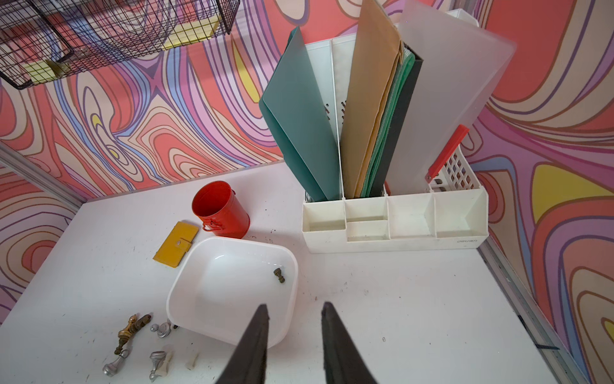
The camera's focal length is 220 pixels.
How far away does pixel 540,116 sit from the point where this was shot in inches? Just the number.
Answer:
12.9
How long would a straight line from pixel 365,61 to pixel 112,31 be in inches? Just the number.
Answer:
20.0
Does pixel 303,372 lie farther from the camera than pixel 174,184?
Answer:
Nope.
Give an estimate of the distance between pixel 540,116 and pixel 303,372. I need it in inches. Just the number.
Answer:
20.9
